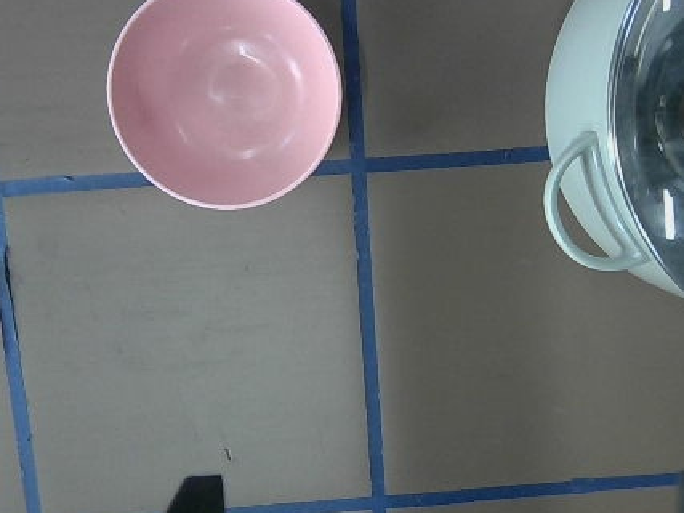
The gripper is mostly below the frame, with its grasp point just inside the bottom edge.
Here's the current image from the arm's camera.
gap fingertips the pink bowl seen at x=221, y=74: 363 millimeters.
